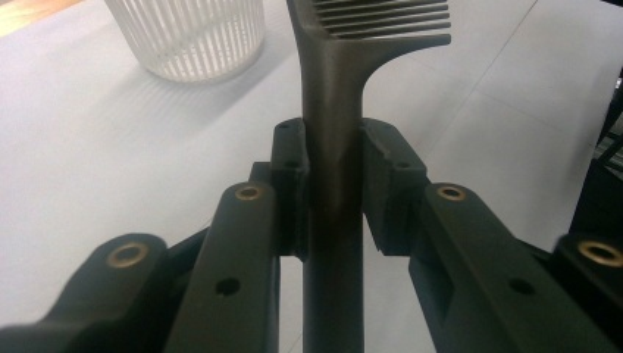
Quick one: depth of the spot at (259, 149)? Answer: 25.1 cm
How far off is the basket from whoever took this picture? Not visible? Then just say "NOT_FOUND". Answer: 24.1 cm
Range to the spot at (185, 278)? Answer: 6.9 cm
